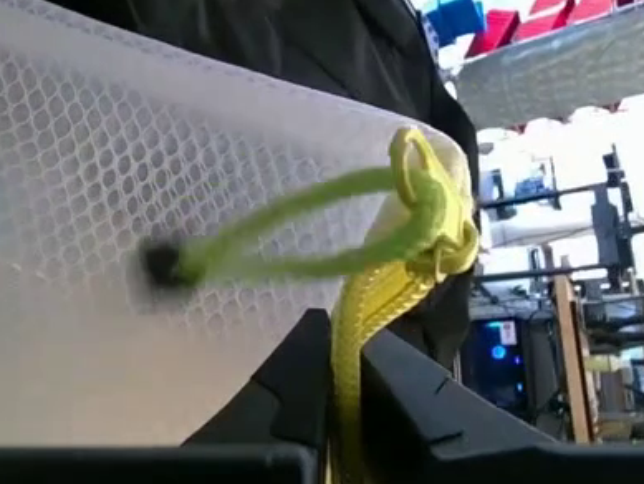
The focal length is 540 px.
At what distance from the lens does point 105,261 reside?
167mm

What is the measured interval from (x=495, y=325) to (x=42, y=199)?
2.63 meters

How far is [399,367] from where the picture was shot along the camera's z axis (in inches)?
3.04

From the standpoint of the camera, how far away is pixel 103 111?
178 millimetres

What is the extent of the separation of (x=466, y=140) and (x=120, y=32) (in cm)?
32.3

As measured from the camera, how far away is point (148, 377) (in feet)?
0.56

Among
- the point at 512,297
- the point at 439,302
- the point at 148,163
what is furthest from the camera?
the point at 512,297

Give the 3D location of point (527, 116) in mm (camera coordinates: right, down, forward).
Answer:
(1397, -856, 3755)

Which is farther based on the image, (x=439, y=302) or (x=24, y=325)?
(x=439, y=302)

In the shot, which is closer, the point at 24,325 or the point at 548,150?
the point at 24,325

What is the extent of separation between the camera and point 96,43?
182 mm

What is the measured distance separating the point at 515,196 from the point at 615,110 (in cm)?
85.5

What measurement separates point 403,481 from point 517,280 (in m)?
3.45

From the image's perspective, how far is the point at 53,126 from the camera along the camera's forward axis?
16.5cm

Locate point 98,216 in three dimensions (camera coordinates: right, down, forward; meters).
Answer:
(-0.073, -0.008, 0.169)

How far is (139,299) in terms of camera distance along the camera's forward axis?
173 millimetres

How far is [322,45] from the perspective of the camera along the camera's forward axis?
32.7 cm

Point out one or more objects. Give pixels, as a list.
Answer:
- white mesh pouch [4, 242]
- knotted yellow pull cord [302, 216]
